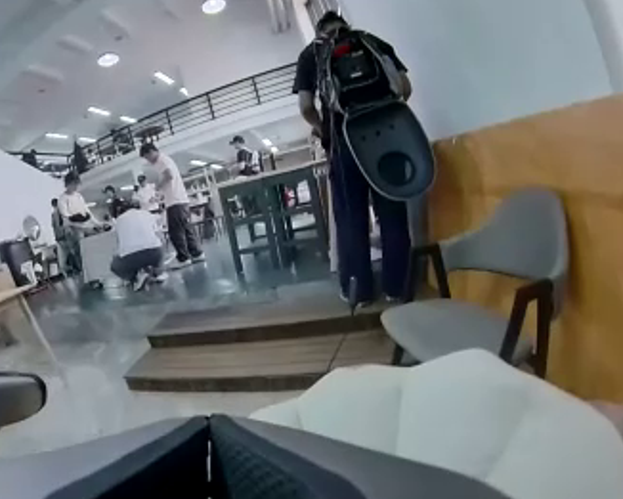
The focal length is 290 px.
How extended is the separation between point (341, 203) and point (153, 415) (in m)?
1.483

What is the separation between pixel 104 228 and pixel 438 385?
11.593ft

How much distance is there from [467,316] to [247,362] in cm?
103.3

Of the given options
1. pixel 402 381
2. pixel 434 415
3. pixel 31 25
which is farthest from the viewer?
pixel 31 25

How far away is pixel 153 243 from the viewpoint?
2467 millimetres

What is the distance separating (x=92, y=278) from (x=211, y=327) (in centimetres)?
217.1

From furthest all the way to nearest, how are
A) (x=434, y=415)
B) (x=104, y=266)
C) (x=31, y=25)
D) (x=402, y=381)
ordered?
(x=104, y=266) > (x=31, y=25) > (x=402, y=381) > (x=434, y=415)

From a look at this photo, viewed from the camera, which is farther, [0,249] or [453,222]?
[0,249]

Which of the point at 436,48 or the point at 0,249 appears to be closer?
the point at 436,48

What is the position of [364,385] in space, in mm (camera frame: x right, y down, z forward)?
(124, 284, 600)

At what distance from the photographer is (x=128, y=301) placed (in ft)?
7.123

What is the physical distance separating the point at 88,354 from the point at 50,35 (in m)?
2.718

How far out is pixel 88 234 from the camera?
2691 mm

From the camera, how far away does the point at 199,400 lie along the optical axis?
4.130 feet

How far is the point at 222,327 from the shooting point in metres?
1.638

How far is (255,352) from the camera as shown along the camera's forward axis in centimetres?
150.1

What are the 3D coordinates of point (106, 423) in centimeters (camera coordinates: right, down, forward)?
(-98.4, 91.3, 104.2)

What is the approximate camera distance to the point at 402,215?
1573 mm

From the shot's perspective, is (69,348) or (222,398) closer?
(222,398)

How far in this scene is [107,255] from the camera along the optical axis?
2657mm

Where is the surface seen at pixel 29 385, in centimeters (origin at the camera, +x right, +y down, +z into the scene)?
(-15.3, 7.9, 9.8)

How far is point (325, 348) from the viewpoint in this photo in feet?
4.813

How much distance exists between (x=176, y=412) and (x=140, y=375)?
361 millimetres
